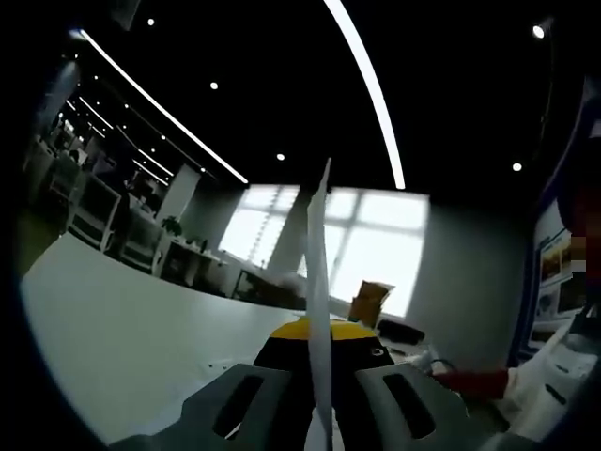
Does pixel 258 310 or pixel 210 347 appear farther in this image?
pixel 258 310

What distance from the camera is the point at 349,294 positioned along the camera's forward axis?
8.474 ft

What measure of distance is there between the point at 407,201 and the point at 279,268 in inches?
92.12

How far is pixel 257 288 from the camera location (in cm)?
291.4

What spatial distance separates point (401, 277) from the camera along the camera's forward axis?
2385mm

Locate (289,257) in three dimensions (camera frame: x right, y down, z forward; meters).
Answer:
(-0.481, 0.532, 3.251)

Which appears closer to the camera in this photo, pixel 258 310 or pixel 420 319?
pixel 258 310

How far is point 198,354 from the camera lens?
0.32 metres

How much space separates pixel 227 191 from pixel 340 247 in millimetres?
3960

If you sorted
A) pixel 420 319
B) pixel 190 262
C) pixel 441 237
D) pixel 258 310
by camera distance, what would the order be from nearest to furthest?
1. pixel 258 310
2. pixel 420 319
3. pixel 441 237
4. pixel 190 262

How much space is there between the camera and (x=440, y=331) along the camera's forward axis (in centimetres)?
183.2

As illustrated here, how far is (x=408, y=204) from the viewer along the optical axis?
9.114ft

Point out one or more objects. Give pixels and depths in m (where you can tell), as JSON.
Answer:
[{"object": "cardboard box", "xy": [372, 300], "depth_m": 1.599}, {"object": "red sleeve", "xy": [473, 381]}, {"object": "single white sheet", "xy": [320, 282]}]

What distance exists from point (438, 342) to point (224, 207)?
214.15 inches

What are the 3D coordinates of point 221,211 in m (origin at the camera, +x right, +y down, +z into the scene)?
(-2.643, -0.383, 4.900)

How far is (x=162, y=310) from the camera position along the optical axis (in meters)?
0.41

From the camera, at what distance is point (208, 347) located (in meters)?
0.38

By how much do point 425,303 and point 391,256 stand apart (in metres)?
0.82
